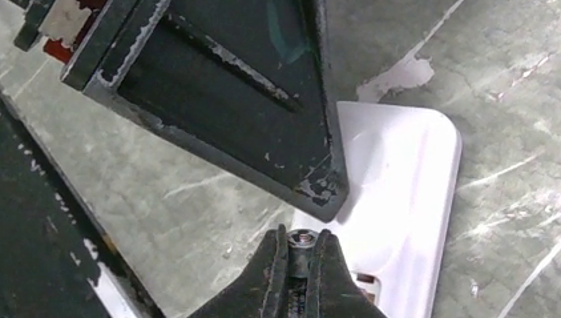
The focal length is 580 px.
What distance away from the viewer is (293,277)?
0.360 ft

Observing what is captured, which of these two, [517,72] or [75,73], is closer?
[75,73]

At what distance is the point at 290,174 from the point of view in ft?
0.532

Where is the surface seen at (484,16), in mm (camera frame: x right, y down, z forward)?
(70, -49, 193)

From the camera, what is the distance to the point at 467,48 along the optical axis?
19.4 centimetres

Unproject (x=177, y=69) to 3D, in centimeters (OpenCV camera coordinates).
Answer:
(-2.4, -2.1, 14.1)

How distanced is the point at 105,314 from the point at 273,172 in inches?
4.54

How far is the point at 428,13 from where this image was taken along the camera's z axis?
0.203m

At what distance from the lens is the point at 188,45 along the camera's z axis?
0.463ft

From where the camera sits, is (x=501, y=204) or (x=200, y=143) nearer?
(x=200, y=143)

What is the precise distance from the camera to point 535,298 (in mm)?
165

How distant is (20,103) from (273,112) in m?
0.179

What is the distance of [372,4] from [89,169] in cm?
13.9

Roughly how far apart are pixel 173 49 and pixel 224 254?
0.098 m

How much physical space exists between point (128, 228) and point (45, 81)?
0.091m

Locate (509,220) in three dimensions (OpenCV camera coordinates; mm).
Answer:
(71, 19, 174)

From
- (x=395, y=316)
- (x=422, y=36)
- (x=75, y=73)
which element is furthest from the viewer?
(x=422, y=36)

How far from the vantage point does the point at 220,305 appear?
0.311 feet

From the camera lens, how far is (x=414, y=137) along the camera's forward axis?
0.577 ft

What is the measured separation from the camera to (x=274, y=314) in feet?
0.295

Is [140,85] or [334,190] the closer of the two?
[140,85]

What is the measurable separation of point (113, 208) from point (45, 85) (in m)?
0.077

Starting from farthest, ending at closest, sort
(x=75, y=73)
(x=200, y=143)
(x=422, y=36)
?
1. (x=422, y=36)
2. (x=200, y=143)
3. (x=75, y=73)
